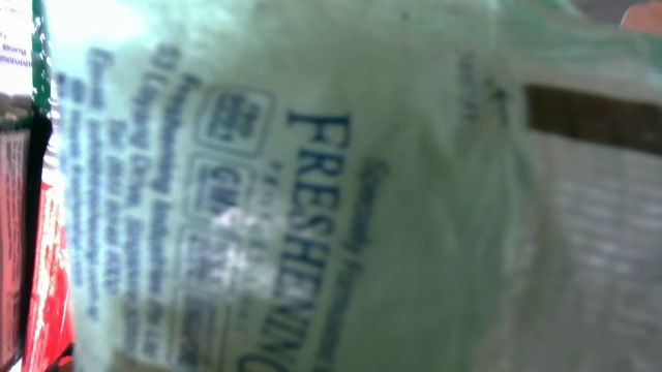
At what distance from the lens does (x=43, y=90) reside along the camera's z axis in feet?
0.353

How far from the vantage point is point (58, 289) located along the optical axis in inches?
4.61

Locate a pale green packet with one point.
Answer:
(341,186)

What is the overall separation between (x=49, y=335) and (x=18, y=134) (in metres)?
0.073

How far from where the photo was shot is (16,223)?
0.108m

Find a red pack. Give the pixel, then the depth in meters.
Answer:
(40, 259), 0.114 meters

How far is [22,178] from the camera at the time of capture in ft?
0.349

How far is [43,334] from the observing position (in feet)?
0.398

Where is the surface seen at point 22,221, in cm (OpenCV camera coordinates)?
(-10.2, 1.1, 10.9)

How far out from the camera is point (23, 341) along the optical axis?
0.121 m

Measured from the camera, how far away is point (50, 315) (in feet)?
0.392

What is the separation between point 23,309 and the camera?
0.386 ft

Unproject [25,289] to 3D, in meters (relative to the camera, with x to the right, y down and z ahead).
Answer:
(-0.107, 0.036, 0.116)
